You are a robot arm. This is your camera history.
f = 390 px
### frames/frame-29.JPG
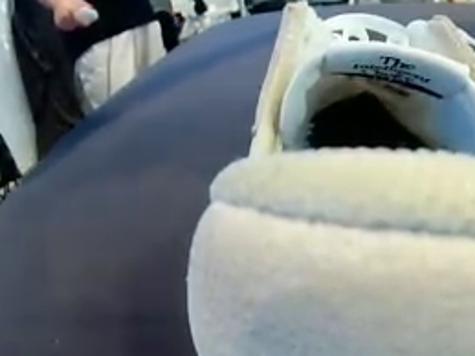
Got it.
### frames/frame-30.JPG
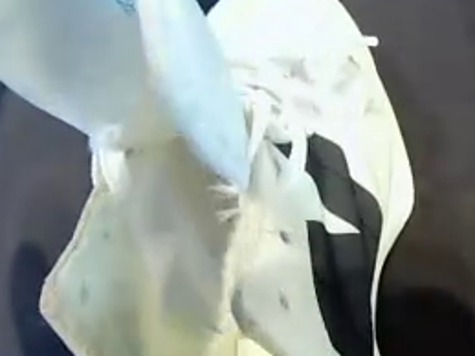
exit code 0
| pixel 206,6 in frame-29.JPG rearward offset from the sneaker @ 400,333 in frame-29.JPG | 385.0 centimetres |
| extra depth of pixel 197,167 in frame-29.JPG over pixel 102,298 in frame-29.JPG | 9.1 centimetres |
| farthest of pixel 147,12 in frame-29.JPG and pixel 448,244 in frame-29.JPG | pixel 147,12 in frame-29.JPG |
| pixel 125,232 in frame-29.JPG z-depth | 26.1 centimetres |
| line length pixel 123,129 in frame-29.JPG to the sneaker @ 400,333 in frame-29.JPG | 43.3 centimetres |
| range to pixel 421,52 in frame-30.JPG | 19.5 centimetres |
